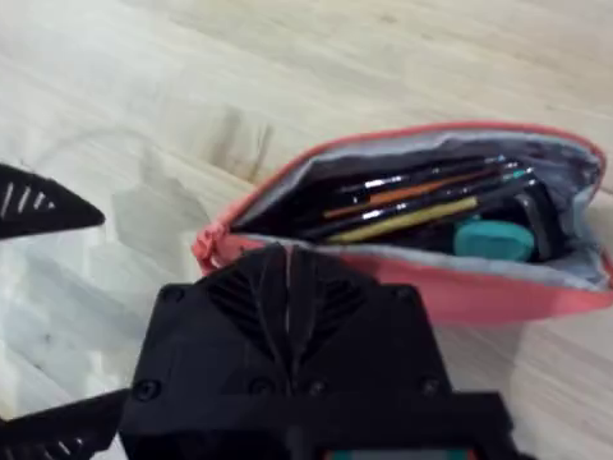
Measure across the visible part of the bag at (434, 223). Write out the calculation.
True span ≈ 19.9 cm
Edge pixels: (213, 223), (585, 223)
Span in pixels = 585 - 213 = 372 px
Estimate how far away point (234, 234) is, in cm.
24.4
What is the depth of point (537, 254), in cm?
26.0
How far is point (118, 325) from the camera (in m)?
0.384
